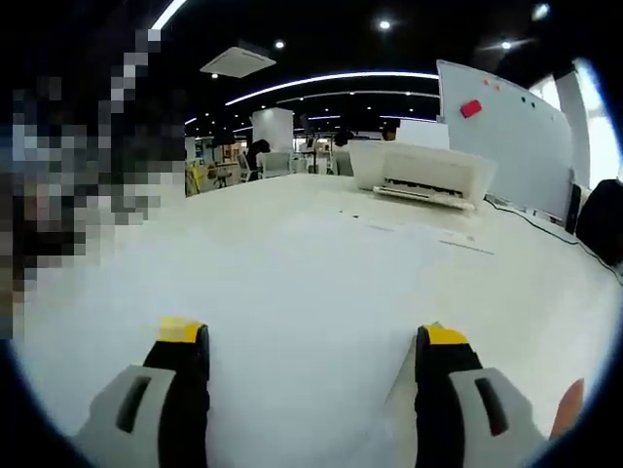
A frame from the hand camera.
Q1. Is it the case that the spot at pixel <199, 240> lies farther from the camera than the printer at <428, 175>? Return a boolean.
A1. false

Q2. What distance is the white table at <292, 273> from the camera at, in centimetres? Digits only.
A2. 19

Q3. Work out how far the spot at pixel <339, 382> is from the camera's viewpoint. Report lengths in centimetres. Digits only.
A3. 9

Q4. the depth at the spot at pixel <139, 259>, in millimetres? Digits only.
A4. 195

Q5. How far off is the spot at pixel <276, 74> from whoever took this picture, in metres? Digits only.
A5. 3.29

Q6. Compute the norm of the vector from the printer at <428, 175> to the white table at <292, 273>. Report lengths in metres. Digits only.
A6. 0.51

